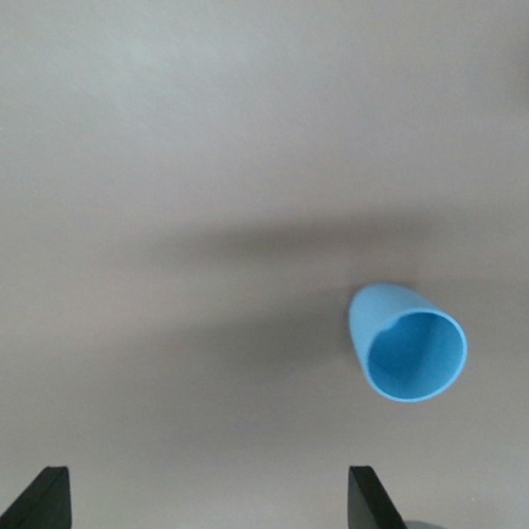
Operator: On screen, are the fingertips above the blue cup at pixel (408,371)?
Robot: no
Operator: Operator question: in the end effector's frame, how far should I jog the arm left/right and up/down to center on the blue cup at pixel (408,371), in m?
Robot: 0.157 metres right, 0.023 metres down
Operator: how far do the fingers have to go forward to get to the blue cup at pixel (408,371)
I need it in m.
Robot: 0.245 metres
